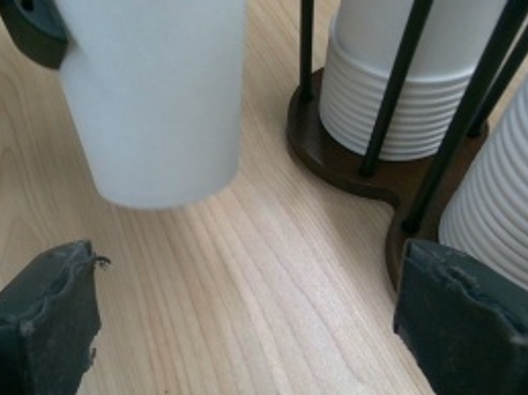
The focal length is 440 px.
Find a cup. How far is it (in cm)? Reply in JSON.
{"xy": [151, 92], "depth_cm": 12.0}
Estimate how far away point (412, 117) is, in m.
0.202
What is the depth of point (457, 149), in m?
0.163
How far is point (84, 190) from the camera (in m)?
0.252
